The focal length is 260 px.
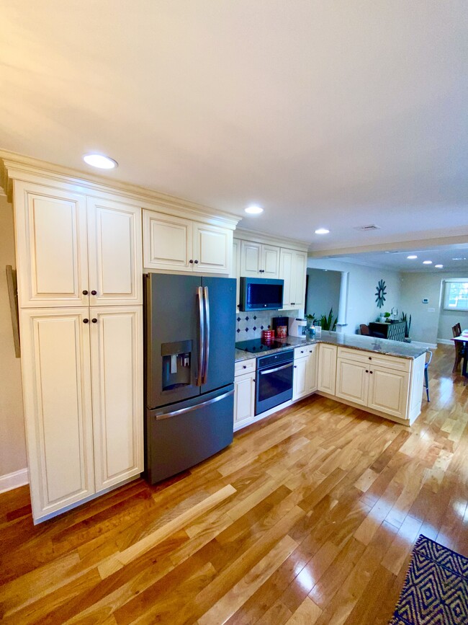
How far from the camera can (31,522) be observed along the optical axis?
1.85 metres

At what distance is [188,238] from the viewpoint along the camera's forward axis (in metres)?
2.29

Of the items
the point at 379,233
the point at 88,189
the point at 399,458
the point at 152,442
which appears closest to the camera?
the point at 88,189

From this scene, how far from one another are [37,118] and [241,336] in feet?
9.47

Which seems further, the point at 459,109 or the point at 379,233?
the point at 379,233

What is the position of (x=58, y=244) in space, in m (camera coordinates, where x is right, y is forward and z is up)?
(-1.14, 1.68, 0.44)

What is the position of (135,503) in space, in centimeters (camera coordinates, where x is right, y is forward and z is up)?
(-77, 202, -149)

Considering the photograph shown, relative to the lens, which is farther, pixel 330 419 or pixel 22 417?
pixel 330 419

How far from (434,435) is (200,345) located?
3.02 m

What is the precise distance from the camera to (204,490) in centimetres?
215

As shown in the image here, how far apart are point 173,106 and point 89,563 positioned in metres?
2.52

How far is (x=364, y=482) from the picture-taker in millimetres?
2281

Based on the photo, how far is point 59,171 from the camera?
1.63 meters

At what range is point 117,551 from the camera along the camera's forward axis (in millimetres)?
1646

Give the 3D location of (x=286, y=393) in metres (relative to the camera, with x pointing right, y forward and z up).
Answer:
(0.70, 3.48, -1.10)

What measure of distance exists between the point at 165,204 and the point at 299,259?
2.44 meters

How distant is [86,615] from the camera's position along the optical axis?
4.34 ft

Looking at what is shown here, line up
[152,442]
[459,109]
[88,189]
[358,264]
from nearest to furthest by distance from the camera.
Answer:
[459,109]
[88,189]
[152,442]
[358,264]

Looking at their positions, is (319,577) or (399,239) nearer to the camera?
(319,577)

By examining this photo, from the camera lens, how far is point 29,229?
1583 mm

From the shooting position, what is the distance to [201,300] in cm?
219

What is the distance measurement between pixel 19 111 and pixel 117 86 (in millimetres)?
524

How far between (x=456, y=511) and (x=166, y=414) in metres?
2.40
